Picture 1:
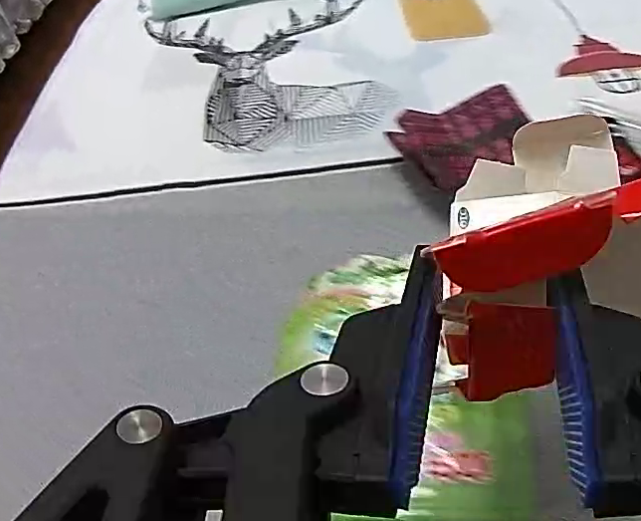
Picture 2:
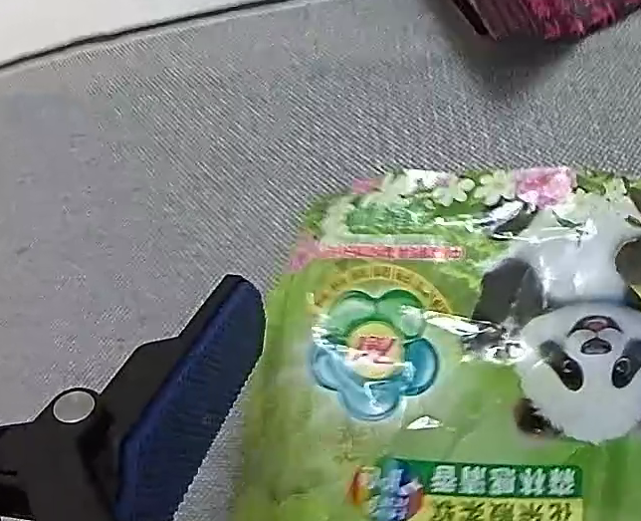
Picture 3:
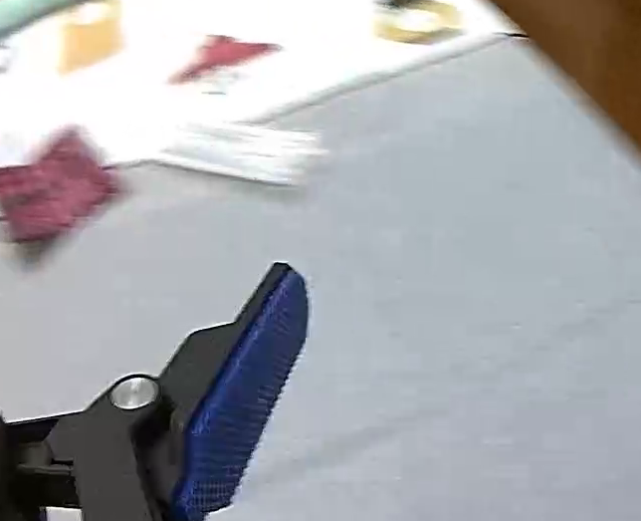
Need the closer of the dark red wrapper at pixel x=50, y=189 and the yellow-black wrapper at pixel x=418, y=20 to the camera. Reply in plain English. the dark red wrapper
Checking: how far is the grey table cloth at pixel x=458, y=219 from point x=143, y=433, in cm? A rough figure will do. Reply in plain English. Roughly 22 cm in a straight line.
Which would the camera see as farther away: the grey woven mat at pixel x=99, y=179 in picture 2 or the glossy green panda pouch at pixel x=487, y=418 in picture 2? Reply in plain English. the grey woven mat
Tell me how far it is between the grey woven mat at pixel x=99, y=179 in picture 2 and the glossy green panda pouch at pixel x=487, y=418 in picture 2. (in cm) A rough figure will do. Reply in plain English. I get 13 cm.
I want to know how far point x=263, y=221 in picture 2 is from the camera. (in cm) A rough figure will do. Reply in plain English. It's 16 cm away.
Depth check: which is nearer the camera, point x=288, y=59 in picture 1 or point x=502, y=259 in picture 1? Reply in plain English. Point x=502, y=259 in picture 1, by the look of it.
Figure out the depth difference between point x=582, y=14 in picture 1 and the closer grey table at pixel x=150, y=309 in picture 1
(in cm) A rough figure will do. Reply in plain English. Something like 13 cm.
